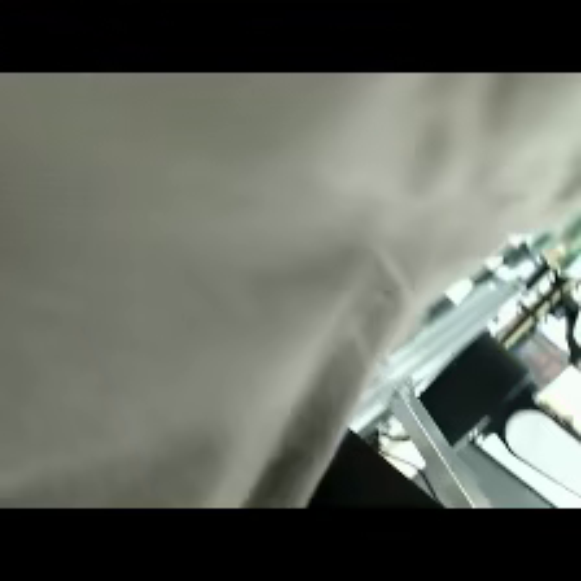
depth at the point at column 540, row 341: 281.0 cm.
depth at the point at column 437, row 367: 61.8 cm.
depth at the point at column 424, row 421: 54.2 cm.
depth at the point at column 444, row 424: 69.2 cm.
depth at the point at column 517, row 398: 66.0 cm.
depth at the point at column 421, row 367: 59.3 cm.
